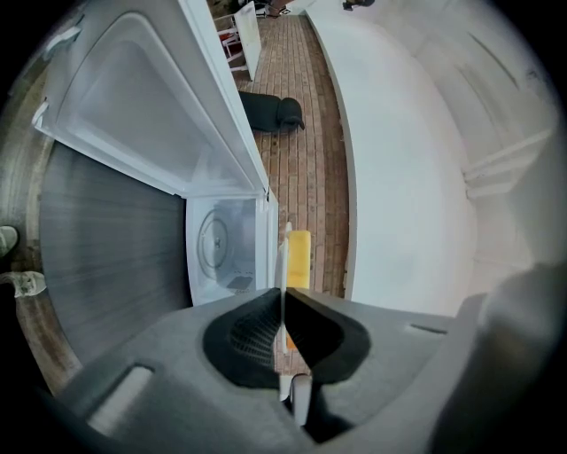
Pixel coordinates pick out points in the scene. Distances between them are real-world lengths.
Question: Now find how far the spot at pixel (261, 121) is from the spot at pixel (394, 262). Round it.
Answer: They're about 111 cm apart.

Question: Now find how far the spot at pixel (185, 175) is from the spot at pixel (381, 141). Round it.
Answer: They're about 101 cm apart.

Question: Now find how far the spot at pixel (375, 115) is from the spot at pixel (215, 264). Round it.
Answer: They're about 125 cm apart.

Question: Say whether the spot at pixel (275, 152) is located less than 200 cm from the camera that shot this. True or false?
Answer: true

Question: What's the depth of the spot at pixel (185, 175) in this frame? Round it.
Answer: About 22 cm.

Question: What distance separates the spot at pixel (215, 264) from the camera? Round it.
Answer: 43 cm from the camera.

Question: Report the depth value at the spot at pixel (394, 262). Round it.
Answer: It's 64 cm away.

